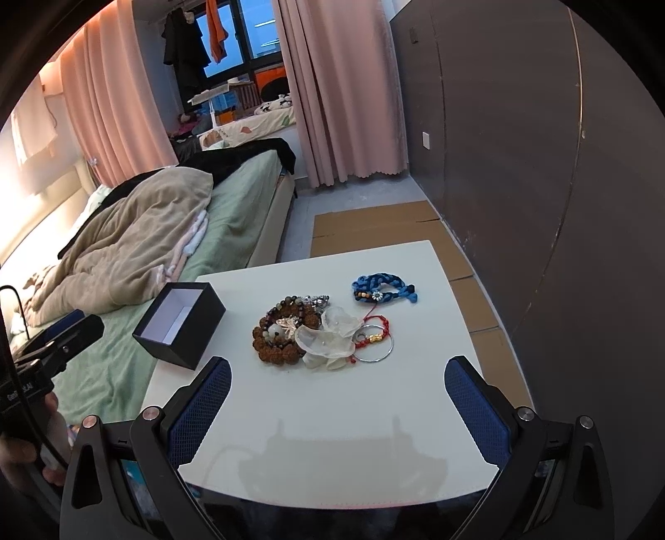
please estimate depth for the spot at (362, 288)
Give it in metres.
0.341 m
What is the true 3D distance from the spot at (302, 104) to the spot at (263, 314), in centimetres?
150.3 cm
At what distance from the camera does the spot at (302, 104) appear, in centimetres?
129.4 cm
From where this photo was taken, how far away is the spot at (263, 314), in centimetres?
36.3 cm
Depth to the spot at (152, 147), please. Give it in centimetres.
138.3 cm
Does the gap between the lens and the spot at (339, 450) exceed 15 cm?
yes
